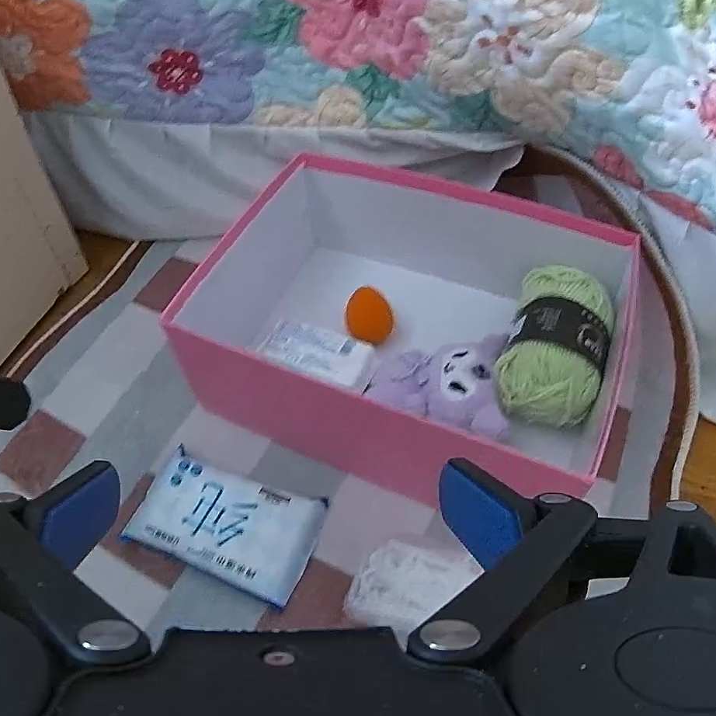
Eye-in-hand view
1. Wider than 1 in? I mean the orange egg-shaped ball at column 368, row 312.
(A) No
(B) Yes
(B) Yes
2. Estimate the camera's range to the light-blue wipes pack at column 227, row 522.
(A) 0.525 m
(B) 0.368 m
(B) 0.368 m
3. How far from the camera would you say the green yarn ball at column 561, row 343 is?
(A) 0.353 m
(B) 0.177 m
(A) 0.353 m
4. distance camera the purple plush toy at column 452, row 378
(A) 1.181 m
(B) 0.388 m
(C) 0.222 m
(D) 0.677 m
(B) 0.388 m
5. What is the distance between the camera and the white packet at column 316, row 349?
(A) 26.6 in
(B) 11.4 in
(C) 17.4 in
(C) 17.4 in
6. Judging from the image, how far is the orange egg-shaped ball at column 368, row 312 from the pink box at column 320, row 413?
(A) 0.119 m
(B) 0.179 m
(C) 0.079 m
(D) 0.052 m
(A) 0.119 m
